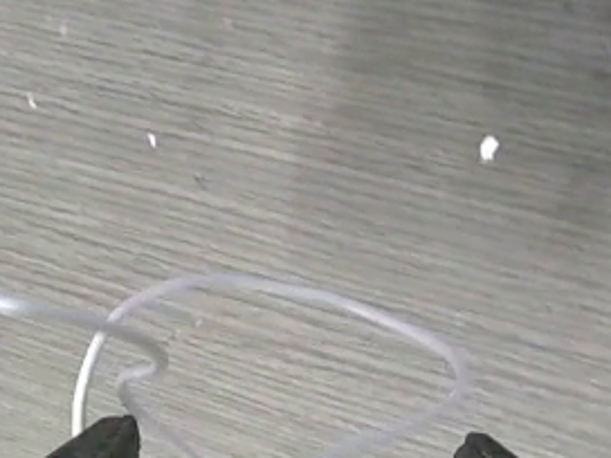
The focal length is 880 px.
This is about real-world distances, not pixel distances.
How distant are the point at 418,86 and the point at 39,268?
4.86 inches

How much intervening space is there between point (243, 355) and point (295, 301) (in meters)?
0.025

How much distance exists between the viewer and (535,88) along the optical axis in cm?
17.4

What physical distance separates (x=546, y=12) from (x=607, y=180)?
0.114 feet

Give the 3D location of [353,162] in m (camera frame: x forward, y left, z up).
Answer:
(0.196, -0.011, 0.014)

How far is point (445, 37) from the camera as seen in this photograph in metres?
0.177

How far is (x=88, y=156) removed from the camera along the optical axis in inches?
8.82

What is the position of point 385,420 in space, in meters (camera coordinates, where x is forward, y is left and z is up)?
(0.221, -0.020, -0.049)

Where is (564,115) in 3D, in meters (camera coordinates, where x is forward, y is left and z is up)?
(0.174, -0.050, 0.022)

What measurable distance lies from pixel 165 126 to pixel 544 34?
0.089 m

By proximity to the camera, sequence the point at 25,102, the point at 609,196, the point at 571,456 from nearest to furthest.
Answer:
1. the point at 609,196
2. the point at 571,456
3. the point at 25,102

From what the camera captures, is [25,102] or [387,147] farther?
[25,102]

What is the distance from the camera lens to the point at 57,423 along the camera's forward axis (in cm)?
27.3

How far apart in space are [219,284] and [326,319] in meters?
0.030

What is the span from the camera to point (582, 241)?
182mm

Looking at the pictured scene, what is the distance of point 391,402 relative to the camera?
0.717ft

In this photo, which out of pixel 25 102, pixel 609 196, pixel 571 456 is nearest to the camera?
pixel 609 196

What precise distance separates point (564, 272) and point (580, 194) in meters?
0.018

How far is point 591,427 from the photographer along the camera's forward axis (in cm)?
19.9

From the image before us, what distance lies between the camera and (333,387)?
0.224 metres

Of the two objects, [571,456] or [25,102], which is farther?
[25,102]

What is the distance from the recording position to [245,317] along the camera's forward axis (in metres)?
0.226
